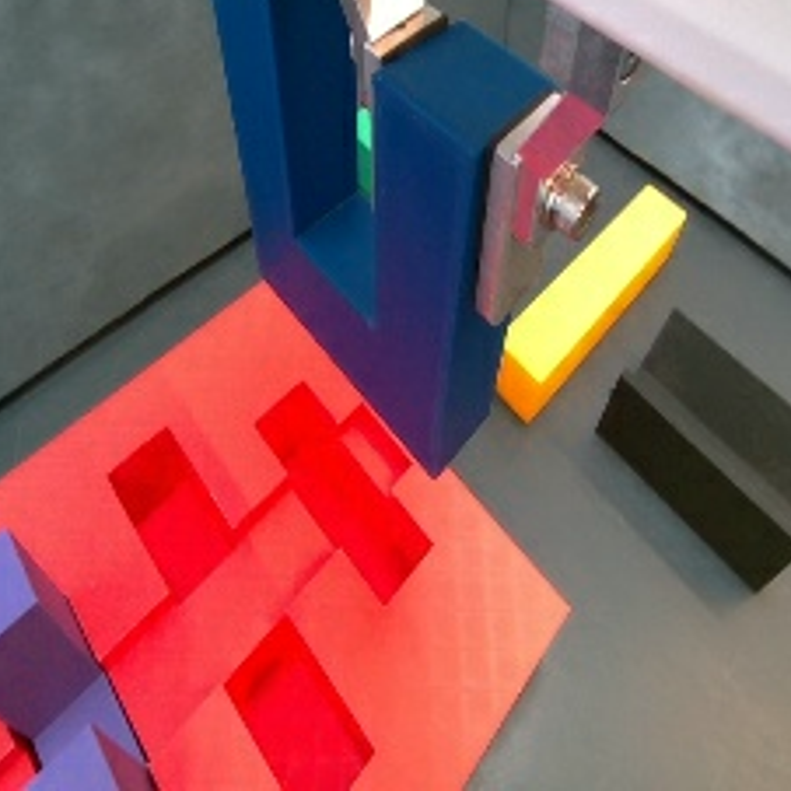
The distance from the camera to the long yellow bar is 37.5 centimeters.
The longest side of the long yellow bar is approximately 20.0 centimeters.
